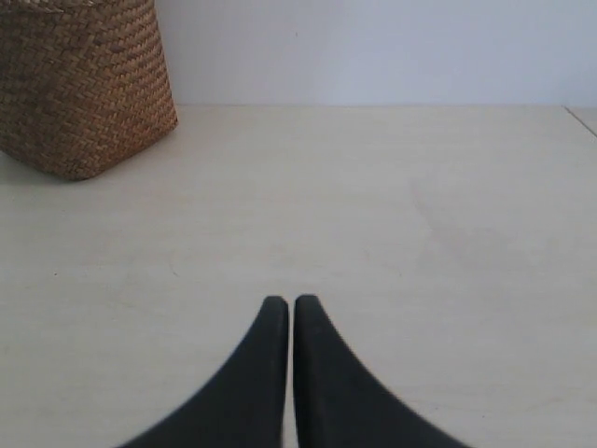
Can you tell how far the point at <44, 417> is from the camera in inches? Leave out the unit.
11.2
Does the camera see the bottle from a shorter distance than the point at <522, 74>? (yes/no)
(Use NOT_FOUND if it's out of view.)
NOT_FOUND
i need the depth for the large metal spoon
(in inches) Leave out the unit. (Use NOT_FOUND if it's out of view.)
NOT_FOUND
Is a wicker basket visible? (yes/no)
Yes.
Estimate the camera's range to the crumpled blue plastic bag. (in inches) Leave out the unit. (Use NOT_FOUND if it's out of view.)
NOT_FOUND
